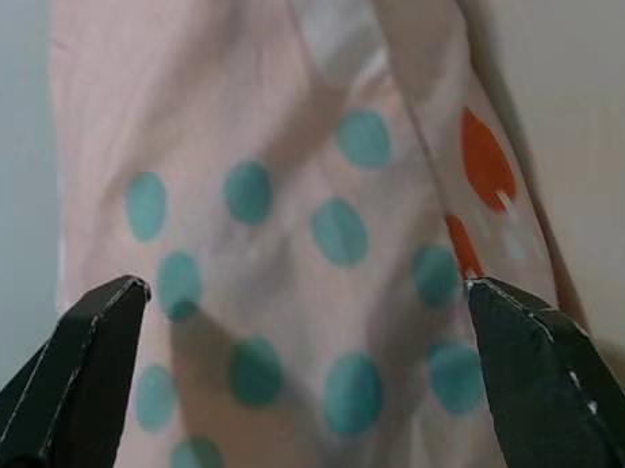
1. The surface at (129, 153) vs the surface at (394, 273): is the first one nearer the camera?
No
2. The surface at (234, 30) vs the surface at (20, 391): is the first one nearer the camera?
No
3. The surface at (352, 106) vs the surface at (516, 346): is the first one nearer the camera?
No
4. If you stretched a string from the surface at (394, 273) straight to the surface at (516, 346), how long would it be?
0.030 meters
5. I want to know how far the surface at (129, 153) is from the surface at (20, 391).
0.078 meters
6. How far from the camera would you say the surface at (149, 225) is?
0.133 meters
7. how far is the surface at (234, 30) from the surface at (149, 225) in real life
0.050 meters
